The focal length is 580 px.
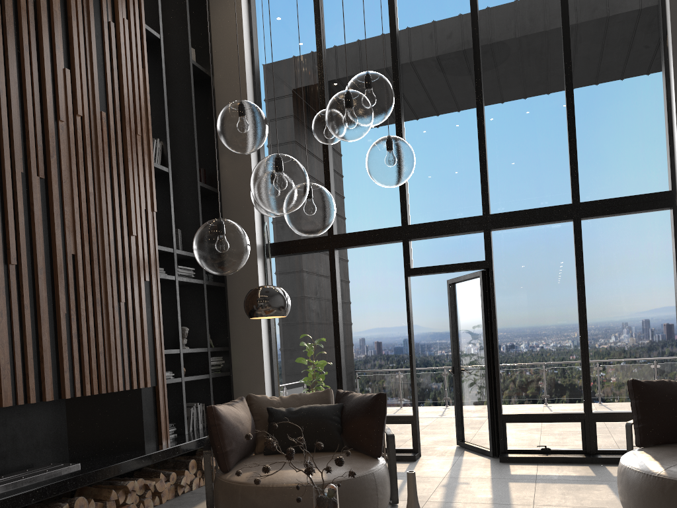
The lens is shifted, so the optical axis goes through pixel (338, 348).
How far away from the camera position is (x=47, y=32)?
431 cm

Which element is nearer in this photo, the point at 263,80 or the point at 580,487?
the point at 580,487

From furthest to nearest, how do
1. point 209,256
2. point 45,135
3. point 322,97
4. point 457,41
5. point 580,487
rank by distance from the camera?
point 322,97 → point 457,41 → point 580,487 → point 45,135 → point 209,256

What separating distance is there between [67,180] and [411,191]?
11.4ft

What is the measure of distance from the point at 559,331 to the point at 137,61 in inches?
188

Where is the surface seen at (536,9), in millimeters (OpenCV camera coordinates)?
(1989, -3401, 5814)

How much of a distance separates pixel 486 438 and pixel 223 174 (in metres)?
4.26

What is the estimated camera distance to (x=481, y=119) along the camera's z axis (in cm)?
593

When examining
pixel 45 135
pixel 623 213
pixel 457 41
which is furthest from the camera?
pixel 457 41

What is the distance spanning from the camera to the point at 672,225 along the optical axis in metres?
5.40

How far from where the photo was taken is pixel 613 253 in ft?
18.5

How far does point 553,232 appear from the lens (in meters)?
5.82

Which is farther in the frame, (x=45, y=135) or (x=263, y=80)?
(x=263, y=80)

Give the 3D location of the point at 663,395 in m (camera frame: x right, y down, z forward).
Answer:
(2.38, 0.34, 4.24)

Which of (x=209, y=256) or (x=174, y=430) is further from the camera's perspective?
(x=174, y=430)

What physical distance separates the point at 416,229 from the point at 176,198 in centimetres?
269

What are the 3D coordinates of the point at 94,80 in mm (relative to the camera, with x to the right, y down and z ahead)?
(-1985, -2182, 4715)

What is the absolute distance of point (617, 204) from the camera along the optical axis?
217 inches

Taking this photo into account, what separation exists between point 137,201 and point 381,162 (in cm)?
320

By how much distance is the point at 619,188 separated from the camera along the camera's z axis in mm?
5602

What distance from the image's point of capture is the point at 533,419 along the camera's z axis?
583 cm

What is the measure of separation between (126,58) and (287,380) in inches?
144

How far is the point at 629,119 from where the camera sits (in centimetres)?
555
